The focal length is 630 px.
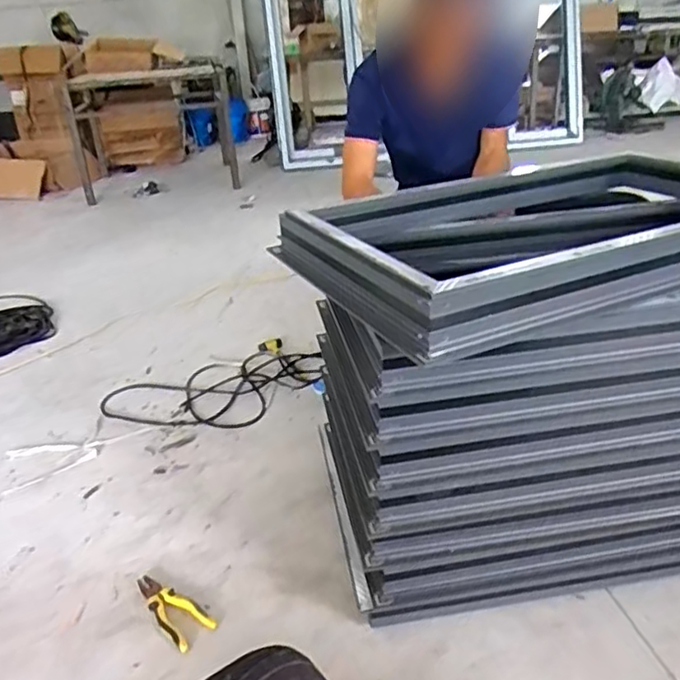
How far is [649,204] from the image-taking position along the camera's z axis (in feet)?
4.454

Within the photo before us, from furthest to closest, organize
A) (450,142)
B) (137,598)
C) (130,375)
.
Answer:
(130,375)
(450,142)
(137,598)

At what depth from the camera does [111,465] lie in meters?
1.511

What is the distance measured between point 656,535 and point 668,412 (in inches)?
9.81

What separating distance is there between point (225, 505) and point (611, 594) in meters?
0.783

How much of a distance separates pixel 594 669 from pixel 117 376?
1456 mm

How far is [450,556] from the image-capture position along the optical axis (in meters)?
1.017

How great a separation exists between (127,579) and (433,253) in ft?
2.891

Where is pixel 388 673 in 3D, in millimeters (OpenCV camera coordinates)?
(76, 529, 996)

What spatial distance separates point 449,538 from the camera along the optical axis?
1003mm

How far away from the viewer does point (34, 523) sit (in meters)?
1.333

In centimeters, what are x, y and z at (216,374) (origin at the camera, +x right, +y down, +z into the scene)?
(-36.9, 10.2, 188.4)

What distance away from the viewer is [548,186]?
139.1cm

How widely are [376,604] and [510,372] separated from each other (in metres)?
0.450

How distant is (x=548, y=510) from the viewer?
1.019m

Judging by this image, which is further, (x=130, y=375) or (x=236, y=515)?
(x=130, y=375)

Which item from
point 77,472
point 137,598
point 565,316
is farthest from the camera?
point 77,472

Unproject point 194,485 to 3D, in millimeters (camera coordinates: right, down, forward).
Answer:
(-336, 336, 1456)

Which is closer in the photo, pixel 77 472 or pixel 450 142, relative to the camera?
pixel 77 472

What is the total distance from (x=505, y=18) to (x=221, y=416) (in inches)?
48.74

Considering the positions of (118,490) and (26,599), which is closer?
(26,599)

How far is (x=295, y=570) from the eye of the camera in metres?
1.197

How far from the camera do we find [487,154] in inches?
63.13
